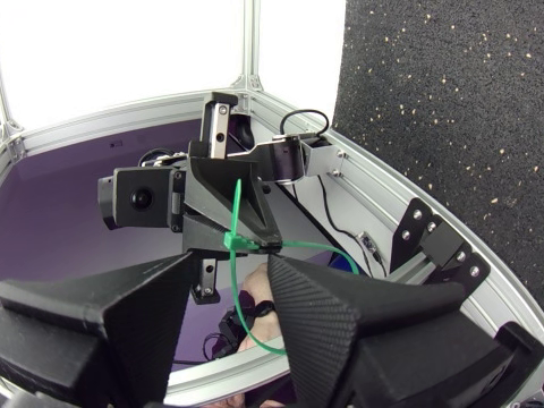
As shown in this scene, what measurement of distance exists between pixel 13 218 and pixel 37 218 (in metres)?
0.341

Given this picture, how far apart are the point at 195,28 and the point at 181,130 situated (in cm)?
233.3

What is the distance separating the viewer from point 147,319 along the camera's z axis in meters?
0.069

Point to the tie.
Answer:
(236,215)

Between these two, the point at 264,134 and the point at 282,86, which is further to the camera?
the point at 264,134

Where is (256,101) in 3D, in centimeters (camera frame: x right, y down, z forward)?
(-3.7, -28.1, 66.8)

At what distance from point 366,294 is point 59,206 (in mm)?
2483

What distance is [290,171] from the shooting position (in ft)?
1.341

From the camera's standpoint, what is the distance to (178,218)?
0.181 m

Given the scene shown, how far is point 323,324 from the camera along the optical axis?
0.232 ft

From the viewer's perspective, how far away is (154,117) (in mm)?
611

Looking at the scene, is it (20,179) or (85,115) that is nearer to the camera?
(85,115)

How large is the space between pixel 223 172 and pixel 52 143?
2.118 feet

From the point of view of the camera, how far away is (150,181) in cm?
17.7

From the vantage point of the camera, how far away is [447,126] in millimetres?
273

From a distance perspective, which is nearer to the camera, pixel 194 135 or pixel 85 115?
pixel 85 115

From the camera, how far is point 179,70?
61.6 cm

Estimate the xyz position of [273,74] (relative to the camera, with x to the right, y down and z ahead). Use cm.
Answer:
(1.3, -34.0, 62.0)
